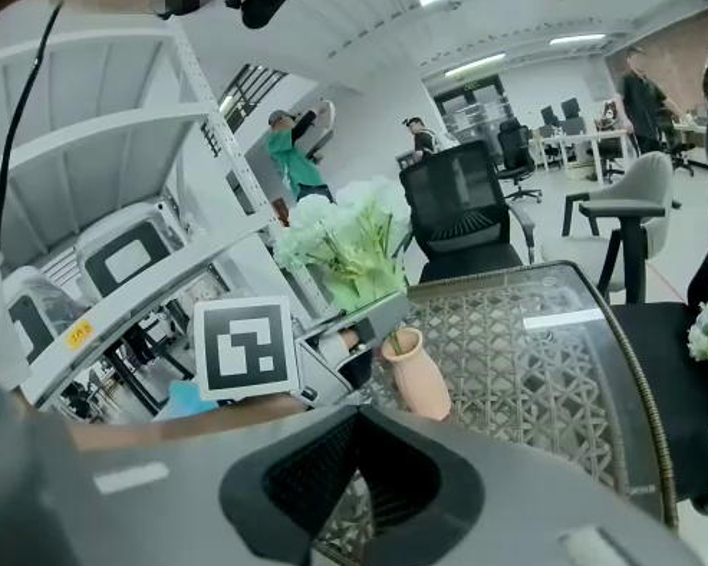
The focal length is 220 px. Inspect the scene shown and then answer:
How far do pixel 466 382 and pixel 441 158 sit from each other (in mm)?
1085

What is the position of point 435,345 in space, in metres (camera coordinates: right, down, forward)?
(0.153, 0.116, 0.377)

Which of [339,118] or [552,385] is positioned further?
[339,118]

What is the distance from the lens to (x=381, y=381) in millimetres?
363

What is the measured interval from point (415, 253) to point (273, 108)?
323.6 cm

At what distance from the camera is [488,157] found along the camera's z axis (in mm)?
855

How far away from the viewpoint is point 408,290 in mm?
595

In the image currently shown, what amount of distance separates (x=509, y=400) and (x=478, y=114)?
244.83 inches

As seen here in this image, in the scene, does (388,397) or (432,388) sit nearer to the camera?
(432,388)

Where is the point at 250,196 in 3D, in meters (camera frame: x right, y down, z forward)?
(-0.327, -0.279, 0.635)

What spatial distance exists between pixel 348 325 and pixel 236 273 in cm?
104.6

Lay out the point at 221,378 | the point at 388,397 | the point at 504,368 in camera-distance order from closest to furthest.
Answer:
the point at 221,378 → the point at 504,368 → the point at 388,397

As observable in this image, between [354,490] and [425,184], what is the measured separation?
1.213 meters

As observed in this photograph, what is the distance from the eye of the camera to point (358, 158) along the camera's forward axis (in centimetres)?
403.1

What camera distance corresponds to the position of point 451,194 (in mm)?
997

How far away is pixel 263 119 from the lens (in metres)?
3.057

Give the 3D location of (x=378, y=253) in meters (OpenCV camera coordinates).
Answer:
(0.022, -0.027, 0.195)

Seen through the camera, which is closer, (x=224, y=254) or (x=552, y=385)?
(x=552, y=385)

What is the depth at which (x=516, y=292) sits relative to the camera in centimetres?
38.4

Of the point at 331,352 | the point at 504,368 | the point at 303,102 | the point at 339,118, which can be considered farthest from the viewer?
the point at 339,118

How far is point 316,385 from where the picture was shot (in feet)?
0.445

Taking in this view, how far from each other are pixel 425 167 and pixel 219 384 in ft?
4.013

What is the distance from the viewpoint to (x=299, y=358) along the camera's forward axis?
133 millimetres
